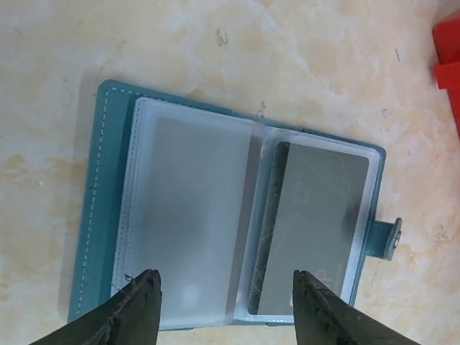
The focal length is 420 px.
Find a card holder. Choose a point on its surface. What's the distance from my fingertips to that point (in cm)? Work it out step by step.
Where the fingertips would meet: at (225, 281), depth ~ 14.9 cm
Card holder: at (192, 213), depth ~ 17.9 cm
Forward = object depth - fingertip depth = 17.9 - 14.9 = 3.0 cm
Right of the fingertips ~ -1.4 cm
Down from the fingertips ~ -2.5 cm
Straight-line distance = sqrt(forward**2 + right**2 + down**2) = sqrt(3.0**2 + (-1.4)**2 + (-2.5)**2) = 4.1 cm
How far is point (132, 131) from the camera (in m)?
0.16
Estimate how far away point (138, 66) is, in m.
0.17
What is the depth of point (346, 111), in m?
0.22
